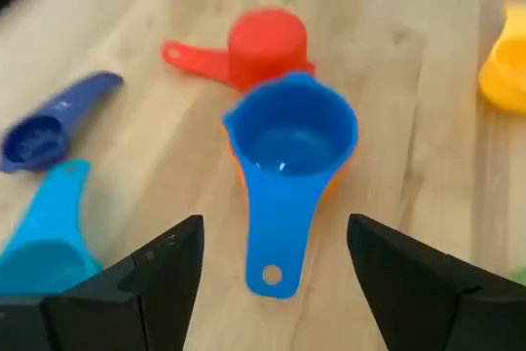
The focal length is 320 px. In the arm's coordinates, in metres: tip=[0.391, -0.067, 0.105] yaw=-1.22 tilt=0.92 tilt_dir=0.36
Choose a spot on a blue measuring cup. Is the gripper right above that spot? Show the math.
Blue measuring cup: pixel (292, 125)
Going straight down, the gripper lands at: (268, 287)
Error right in the picture ≈ 0.024 m
Error up in the picture ≈ 0.123 m
Picture right, in the arm's axes = (cos(yaw), sin(yaw)) = (cos(-1.22), sin(-1.22)) = (0.344, -0.939)
Picture up, in the arm's axes = (-sin(yaw), cos(yaw)) = (0.939, 0.344)
Move = error right × picture right + error up × picture up = 0.024 × (0.344, -0.939) + 0.123 × (0.939, 0.344) = (0.124, 0.020) m
Goal = tip + move = (0.391, -0.067) + (0.124, 0.020) = (0.515, -0.047) m
Distance to move = √(0.124² + 0.020²) = 0.126 m
Lined up (within 0.02 m)? 0.126 ≥ 0.02, so no
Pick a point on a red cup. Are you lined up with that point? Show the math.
Red cup: pixel (266, 53)
Going straight down, the gripper lands at: (268, 287)
Error right in the picture ≈ 0.005 m
Error up in the picture ≈ 0.185 m
Picture right, in the arm's axes = (cos(yaw), sin(yaw)) = (cos(-1.22), sin(-1.22)) = (0.344, -0.939)
Picture up, in the arm's axes = (-sin(yaw), cos(yaw)) = (0.939, 0.344)
Move = error right × picture right + error up × picture up = 0.005 × (0.344, -0.939) + 0.185 × (0.939, 0.344) = (0.175, 0.059) m
Goal = tip + move = (0.391, -0.067) + (0.175, 0.059) = (0.566, -0.008) m
Distance to move = √(0.175² + 0.059²) = 0.185 m
Lined up (within 0.02 m)? 0.185 ≥ 0.02, so no
